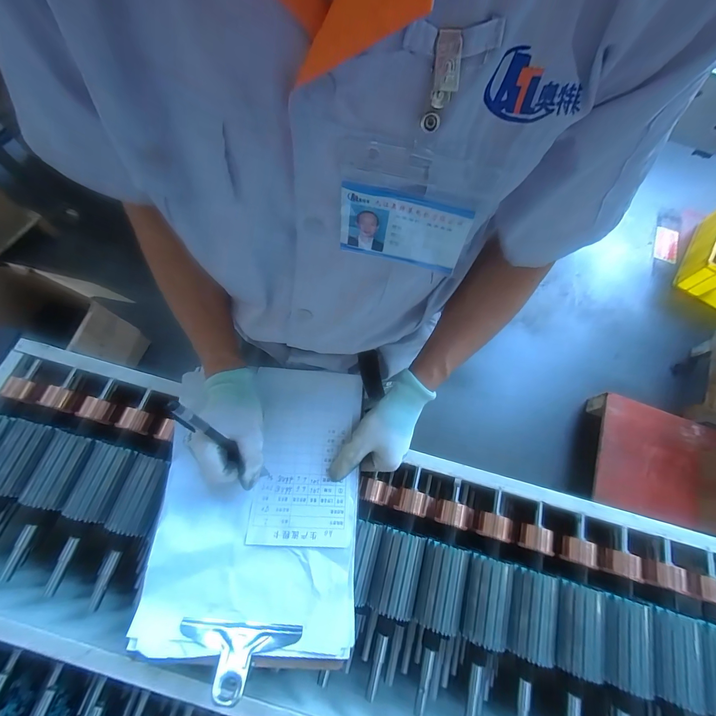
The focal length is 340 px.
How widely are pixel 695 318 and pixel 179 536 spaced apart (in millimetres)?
1985

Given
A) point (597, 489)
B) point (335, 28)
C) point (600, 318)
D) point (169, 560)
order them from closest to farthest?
point (335, 28) < point (169, 560) < point (597, 489) < point (600, 318)

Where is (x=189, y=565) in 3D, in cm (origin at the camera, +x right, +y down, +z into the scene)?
(-17.7, 21.8, 35.6)

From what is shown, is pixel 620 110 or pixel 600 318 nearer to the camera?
pixel 620 110

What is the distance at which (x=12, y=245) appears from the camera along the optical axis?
1230 millimetres

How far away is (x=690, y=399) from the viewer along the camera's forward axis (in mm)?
1291

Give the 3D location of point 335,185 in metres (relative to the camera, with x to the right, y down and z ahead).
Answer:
(-0.014, -0.112, 0.220)

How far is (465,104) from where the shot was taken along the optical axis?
178 millimetres

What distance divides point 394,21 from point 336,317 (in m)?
0.21

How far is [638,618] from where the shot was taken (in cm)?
38.3

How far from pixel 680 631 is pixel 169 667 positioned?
1.844ft

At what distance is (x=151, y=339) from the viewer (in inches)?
50.65

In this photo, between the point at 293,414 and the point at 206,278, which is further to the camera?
the point at 293,414

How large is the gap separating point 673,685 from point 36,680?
772mm

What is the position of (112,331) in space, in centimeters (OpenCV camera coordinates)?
(-76.6, -8.4, 106.0)

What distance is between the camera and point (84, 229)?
1412 mm

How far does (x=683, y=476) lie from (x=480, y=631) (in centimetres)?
120.7

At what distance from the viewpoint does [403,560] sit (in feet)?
1.27

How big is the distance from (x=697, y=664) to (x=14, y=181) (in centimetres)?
214.7

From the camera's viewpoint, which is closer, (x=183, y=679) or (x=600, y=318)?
(x=183, y=679)

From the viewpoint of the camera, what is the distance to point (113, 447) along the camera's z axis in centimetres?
41.2

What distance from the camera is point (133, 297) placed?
1220mm

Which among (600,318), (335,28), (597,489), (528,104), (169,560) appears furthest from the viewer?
(600,318)
